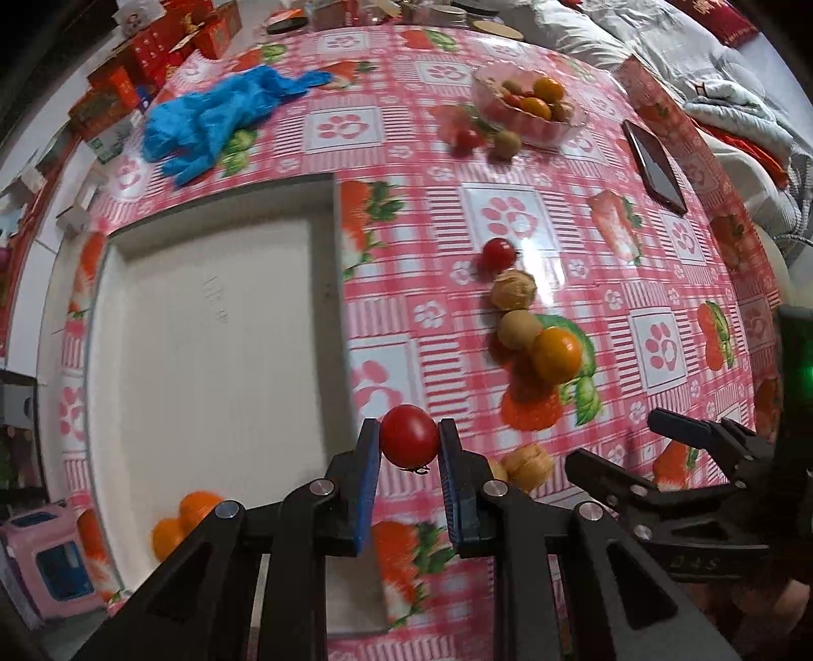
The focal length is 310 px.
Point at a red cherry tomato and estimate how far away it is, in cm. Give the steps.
Position in the image: (409, 436)
Edges: (409, 404), (409, 471)
Apparent size = 471 - 404 = 67 px
True size ~ 2.6 cm
Depth = focal length * true size / apparent size = 310 * 2.6 / 67 = 12.0 cm
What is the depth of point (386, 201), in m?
0.221
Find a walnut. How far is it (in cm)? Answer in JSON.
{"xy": [513, 289], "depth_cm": 18.6}
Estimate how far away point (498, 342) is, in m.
0.203
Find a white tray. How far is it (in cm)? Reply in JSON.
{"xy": [203, 316], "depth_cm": 18.6}
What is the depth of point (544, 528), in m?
0.065
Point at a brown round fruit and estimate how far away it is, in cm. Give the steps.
Position in the image: (519, 330)
Edges: (505, 346), (530, 311)
Apparent size = sqrt((530 - 505)**2 + (346 - 311)**2) = 43 px
True size ~ 2.7 cm
Depth = focal length * true size / apparent size = 310 * 2.7 / 43 = 19.5 cm
